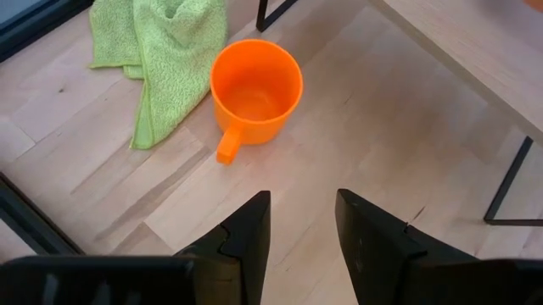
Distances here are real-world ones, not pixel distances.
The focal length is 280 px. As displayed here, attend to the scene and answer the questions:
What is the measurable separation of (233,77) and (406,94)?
0.246 metres

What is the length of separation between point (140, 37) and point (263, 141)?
191 millimetres

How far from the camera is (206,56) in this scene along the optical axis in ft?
1.051

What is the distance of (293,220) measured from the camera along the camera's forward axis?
0.319 m

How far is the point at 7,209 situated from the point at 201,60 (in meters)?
0.243

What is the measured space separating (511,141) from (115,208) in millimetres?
531

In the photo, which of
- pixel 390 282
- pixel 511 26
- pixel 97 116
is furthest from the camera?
pixel 97 116

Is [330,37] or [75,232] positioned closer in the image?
[75,232]

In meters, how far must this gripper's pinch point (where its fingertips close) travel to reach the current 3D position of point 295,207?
0.218

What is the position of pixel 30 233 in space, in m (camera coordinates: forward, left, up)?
(0.257, 0.230, -0.074)

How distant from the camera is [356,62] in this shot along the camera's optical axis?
0.382 meters

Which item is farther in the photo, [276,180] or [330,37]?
[330,37]

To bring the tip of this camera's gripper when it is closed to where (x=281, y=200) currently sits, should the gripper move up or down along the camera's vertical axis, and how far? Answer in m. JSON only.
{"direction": "down", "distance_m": 0.034}

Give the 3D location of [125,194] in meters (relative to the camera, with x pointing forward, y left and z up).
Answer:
(0.294, 0.160, -0.042)

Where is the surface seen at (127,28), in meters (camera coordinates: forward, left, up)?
(0.328, 0.176, 0.153)

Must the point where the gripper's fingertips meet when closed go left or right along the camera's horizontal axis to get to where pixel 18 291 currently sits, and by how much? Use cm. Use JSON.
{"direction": "left", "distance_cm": 4.3}

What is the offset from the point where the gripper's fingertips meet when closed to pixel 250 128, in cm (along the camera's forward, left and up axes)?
(13.6, 3.1, 4.3)

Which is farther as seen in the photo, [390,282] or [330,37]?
[330,37]

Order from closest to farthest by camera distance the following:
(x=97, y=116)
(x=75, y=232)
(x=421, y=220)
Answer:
(x=75, y=232), (x=97, y=116), (x=421, y=220)

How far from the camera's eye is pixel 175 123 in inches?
12.26

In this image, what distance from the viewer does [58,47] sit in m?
0.319

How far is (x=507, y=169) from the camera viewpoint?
0.384 metres

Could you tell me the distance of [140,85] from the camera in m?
0.324

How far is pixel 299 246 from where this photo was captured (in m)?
0.314

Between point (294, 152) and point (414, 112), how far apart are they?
18.4cm

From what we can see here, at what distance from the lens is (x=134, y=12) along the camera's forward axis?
0.309 m

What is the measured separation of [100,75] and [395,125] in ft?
1.231
